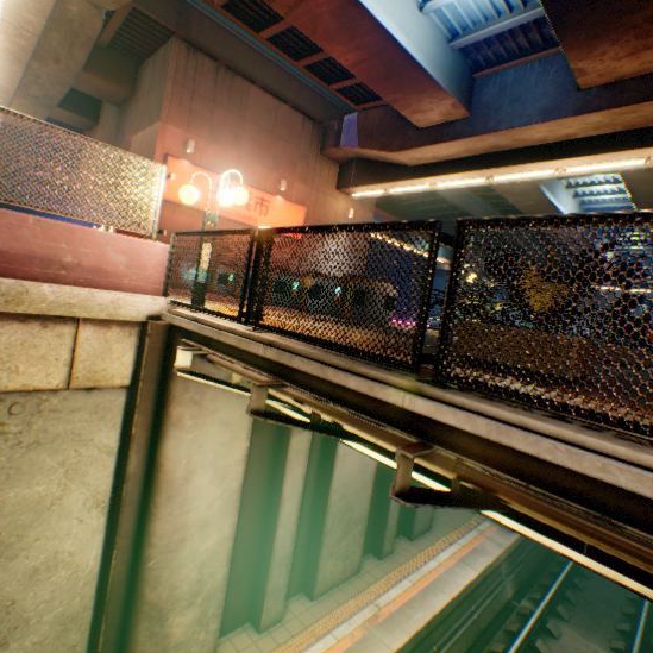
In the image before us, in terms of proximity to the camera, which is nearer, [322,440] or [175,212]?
[322,440]

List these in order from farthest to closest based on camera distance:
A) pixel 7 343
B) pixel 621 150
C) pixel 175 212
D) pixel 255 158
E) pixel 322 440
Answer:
pixel 255 158 → pixel 175 212 → pixel 621 150 → pixel 322 440 → pixel 7 343

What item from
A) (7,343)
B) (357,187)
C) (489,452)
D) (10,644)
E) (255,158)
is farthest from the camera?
(357,187)

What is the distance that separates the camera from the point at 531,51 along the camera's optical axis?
11.4 m

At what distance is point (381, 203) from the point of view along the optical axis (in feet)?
90.2

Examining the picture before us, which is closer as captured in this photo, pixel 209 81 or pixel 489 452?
pixel 489 452

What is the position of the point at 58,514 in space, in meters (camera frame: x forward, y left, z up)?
(5.75, 3.90, -2.72)

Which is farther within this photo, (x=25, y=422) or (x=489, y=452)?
(x=25, y=422)

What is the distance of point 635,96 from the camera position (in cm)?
964

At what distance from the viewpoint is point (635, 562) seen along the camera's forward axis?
2.85 m

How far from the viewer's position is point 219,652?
7.34 m

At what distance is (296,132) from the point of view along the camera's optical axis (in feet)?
56.3

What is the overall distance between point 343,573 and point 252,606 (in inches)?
95.5

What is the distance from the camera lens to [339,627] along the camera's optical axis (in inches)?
326

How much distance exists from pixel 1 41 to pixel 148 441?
40.6 ft

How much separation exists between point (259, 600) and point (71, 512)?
165 inches

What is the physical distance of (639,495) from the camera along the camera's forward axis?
6.87 ft

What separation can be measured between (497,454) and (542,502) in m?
0.47

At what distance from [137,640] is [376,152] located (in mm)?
16559

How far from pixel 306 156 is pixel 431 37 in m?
8.09

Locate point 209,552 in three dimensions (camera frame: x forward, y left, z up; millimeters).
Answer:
(6709, 1974, -3809)

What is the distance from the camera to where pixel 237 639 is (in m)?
7.66

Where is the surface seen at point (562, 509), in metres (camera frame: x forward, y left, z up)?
(2.59, -1.57, -1.21)
